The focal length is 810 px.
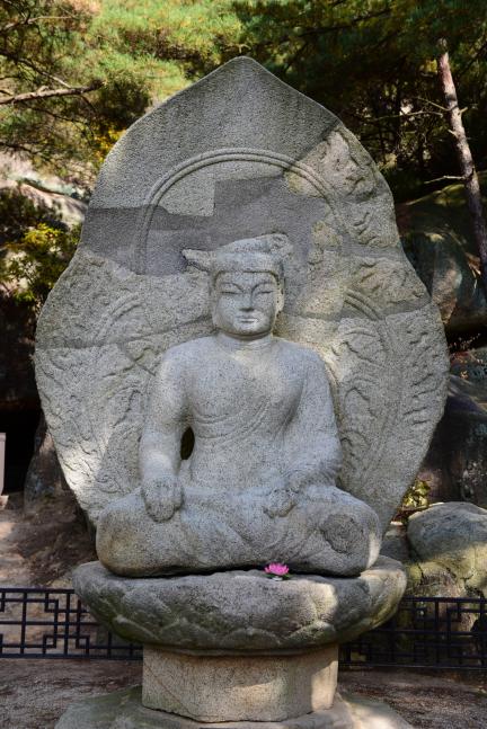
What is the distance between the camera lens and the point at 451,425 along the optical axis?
7875mm

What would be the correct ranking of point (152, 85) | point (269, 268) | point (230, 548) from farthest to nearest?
point (152, 85) > point (269, 268) > point (230, 548)

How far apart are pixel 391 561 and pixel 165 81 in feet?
16.8

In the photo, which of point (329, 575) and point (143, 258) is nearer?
point (329, 575)

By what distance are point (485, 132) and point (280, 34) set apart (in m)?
4.10

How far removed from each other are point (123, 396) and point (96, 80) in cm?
456

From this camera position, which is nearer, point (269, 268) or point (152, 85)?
point (269, 268)

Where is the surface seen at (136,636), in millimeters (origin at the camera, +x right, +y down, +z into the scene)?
(-468, 1193, 3545)

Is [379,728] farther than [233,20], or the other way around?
[233,20]

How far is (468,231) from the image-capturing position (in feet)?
32.8

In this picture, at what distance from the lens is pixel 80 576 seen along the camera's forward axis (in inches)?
148

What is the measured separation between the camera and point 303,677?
12.1ft

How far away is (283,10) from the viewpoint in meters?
7.59

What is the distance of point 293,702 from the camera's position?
3.62m

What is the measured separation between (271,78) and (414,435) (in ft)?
7.22

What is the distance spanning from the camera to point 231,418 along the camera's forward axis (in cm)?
404

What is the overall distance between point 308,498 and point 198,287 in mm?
1493

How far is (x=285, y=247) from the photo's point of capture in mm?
4648

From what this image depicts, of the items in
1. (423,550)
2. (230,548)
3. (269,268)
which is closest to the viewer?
(230,548)

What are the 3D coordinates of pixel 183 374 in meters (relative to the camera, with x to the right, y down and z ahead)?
(-0.31, 0.05, 4.11)

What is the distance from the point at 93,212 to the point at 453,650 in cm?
399

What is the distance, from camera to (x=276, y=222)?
4695 millimetres

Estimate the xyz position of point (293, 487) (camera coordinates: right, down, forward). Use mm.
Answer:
(231, 565, 3711)
